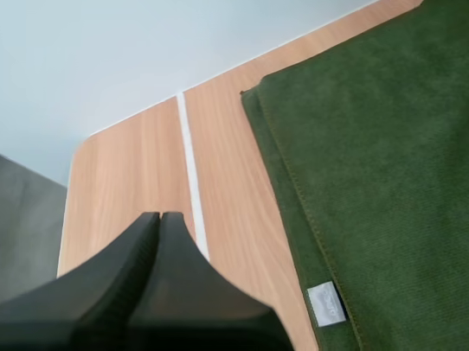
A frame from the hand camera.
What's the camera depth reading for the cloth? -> Somewhere near 356 mm.
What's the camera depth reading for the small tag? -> Somewhere near 288 mm.
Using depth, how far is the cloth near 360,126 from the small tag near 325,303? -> Close to 181 mm.
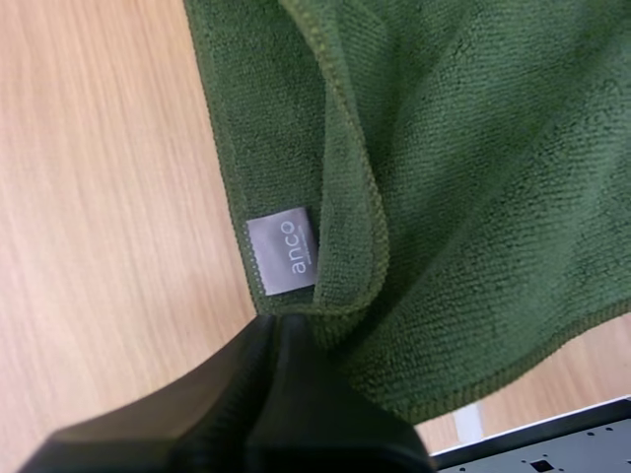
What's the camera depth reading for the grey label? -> Somewhere near 158 mm.
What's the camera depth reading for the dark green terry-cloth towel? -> Somewhere near 173 mm.
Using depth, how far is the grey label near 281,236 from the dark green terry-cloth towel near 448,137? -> Close to 88 mm.
